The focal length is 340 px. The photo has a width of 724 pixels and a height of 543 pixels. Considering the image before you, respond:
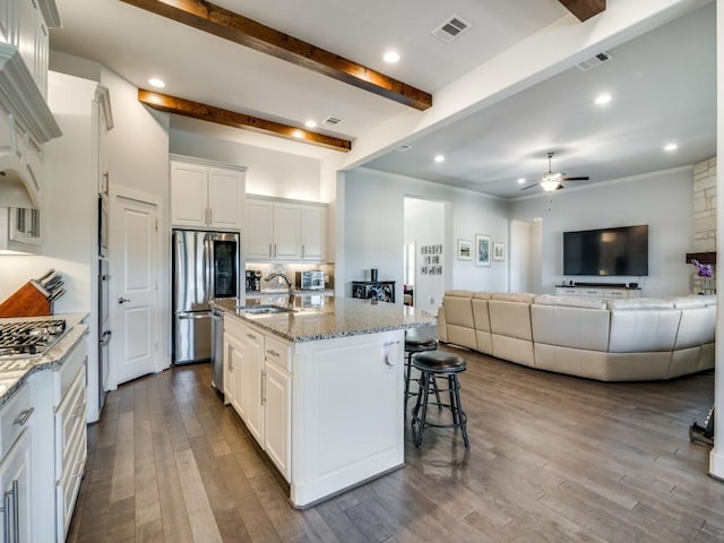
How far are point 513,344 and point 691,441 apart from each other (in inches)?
76.7

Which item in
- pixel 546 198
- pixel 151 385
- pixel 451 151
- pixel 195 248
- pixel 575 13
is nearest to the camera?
pixel 575 13

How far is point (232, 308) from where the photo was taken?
287 centimetres

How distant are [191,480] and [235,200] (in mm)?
3605

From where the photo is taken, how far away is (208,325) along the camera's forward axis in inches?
175

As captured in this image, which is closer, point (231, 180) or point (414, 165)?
point (231, 180)

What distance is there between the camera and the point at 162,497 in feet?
6.07

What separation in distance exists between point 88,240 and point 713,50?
5337 millimetres

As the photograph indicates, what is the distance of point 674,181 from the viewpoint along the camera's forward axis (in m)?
6.37

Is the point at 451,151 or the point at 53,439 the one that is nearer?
the point at 53,439

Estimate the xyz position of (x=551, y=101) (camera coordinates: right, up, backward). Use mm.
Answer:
(2093, 1880, -3773)

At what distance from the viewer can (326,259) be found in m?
5.91

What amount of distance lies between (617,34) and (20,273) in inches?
173

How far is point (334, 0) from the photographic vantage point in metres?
2.44

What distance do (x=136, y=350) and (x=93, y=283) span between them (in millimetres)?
1437

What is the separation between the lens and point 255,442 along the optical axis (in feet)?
7.89

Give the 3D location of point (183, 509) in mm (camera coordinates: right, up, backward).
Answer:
(-915, -1222, -1754)

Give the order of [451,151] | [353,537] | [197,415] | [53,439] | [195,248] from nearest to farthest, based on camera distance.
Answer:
[53,439], [353,537], [197,415], [195,248], [451,151]

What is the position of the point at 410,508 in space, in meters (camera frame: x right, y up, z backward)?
(0.25, -1.22, -1.76)

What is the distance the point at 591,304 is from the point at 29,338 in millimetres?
4509

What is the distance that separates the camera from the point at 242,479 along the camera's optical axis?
6.58 ft

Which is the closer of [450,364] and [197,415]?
[450,364]

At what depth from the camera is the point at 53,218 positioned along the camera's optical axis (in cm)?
252
